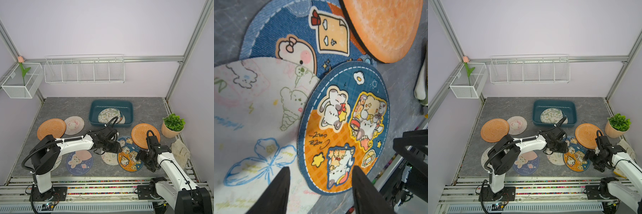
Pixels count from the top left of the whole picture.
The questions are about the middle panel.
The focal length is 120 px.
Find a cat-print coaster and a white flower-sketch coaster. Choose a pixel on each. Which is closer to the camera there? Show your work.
Cat-print coaster: at (343, 129), depth ≈ 15.7 cm
White flower-sketch coaster: at (219, 120), depth ≈ 9.2 cm
Compare the depths: 9.2 < 15.7
Closer to the camera: white flower-sketch coaster
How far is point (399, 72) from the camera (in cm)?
21.7
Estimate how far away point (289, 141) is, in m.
0.125
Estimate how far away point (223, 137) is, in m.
0.095
